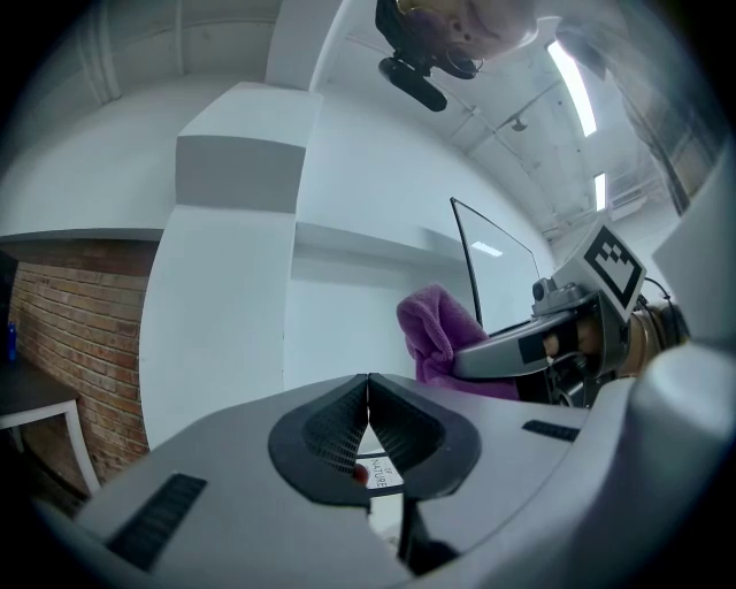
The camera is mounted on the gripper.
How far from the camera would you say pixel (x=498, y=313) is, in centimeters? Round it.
Roughly 67cm from the viewpoint.
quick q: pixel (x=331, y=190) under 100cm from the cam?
Yep
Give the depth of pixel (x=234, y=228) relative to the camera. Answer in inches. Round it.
The depth is 16in.
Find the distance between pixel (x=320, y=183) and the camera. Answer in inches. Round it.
Around 24in.
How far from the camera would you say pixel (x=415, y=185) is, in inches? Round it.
It's about 35in away.
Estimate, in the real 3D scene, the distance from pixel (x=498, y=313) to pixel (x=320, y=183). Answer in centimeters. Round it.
It comes to 94cm.
